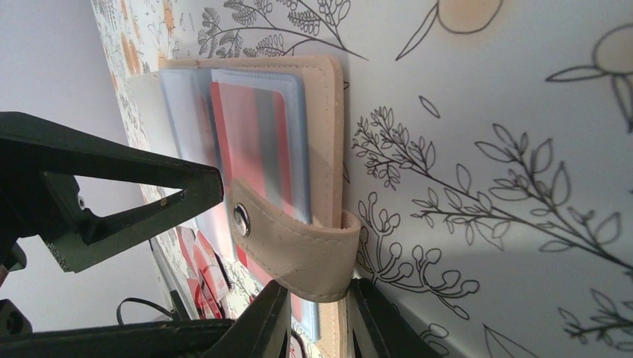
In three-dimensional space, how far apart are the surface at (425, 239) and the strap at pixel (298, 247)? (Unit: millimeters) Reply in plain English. Somewhere around 29 mm.
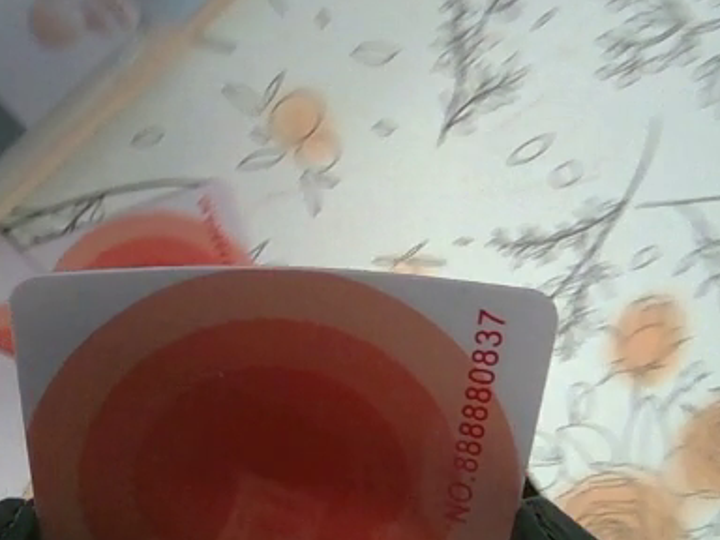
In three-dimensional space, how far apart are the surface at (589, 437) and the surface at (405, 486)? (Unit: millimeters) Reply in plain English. Somewhere around 142 mm.
